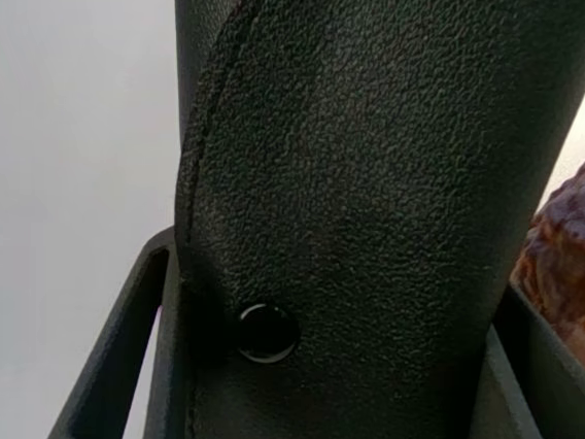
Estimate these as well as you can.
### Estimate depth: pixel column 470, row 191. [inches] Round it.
3

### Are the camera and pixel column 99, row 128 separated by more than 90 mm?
Yes.

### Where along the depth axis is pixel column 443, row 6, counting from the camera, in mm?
70

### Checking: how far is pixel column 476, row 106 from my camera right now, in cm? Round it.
7

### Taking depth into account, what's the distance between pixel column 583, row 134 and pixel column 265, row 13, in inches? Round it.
6

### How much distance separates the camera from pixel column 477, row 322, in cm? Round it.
9

